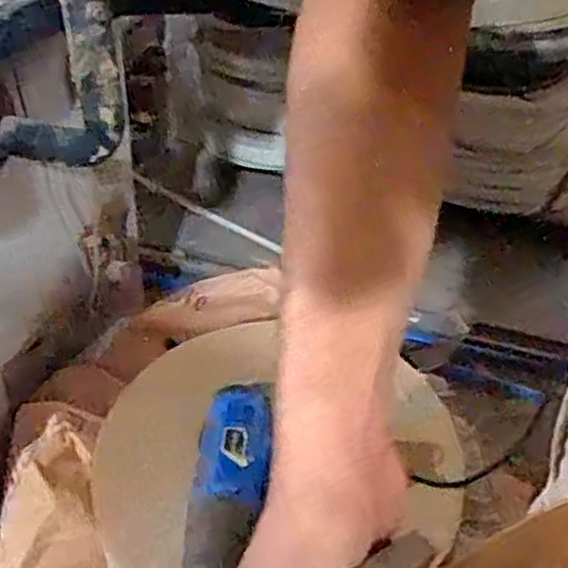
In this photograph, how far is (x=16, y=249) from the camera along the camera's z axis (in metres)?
1.005

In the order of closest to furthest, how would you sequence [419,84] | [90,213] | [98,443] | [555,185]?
1. [419,84]
2. [555,185]
3. [98,443]
4. [90,213]

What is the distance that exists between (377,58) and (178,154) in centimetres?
165.3

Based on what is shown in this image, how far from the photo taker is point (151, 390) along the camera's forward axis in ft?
3.350

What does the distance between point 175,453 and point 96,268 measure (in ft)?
1.071

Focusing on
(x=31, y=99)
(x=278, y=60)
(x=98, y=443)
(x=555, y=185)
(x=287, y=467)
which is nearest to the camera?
(x=287, y=467)

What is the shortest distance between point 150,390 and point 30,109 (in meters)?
0.414

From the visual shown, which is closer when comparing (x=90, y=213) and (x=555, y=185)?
(x=555, y=185)

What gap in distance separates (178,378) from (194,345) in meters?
0.052

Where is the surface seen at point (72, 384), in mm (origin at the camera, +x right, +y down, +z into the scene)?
(-337, 156, 1156)

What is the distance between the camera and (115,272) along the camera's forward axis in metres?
1.207

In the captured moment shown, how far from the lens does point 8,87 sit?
0.802 m

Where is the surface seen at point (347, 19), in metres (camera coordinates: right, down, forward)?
(0.033, -0.141, 0.376)

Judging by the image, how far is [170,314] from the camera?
1240 mm

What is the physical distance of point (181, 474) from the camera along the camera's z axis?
3.473 feet

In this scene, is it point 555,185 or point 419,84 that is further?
point 555,185

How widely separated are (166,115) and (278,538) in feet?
5.846

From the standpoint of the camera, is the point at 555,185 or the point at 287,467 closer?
the point at 287,467

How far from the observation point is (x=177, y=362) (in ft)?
3.359

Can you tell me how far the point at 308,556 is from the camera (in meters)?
0.293

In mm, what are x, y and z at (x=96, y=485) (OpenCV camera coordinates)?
(-258, 273, 1015)

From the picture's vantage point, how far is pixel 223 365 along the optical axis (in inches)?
41.27

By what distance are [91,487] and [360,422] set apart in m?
0.776
